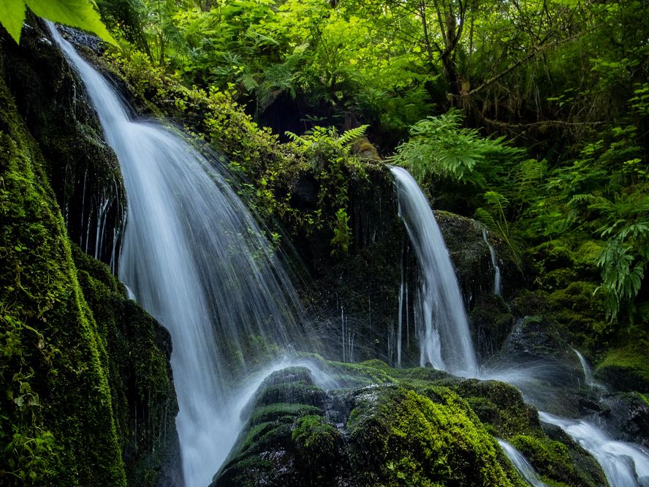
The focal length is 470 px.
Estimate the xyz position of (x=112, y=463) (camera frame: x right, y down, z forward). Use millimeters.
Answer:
(-992, 1039, 2247)

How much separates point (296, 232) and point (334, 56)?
15.2 feet

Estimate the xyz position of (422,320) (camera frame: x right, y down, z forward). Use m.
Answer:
(1.51, 1.19, 7.09)

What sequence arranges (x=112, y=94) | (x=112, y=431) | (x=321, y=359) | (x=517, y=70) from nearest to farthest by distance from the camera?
(x=112, y=431), (x=321, y=359), (x=112, y=94), (x=517, y=70)

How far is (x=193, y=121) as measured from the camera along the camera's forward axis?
23.8ft

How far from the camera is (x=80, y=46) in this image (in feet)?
23.0

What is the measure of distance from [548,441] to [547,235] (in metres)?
5.43

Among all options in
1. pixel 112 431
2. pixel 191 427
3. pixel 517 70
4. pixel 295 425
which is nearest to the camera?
pixel 112 431

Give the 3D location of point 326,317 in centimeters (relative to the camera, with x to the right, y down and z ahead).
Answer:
(4, 107, 674)

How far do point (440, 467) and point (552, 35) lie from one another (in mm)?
9040

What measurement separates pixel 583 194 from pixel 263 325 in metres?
5.83

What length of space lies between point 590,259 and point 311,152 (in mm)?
4939

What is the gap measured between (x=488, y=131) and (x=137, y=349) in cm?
1022

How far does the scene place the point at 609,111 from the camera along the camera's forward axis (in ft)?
29.6

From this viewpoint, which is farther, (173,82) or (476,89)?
(476,89)

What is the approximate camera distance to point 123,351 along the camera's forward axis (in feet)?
10.4

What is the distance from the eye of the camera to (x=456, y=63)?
11.4 metres

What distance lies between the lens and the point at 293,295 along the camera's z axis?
21.6ft

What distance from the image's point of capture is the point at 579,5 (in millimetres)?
8780

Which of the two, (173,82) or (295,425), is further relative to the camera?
(173,82)

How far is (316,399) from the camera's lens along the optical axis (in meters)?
3.40

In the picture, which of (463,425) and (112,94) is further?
(112,94)

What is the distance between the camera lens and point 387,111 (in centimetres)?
1065
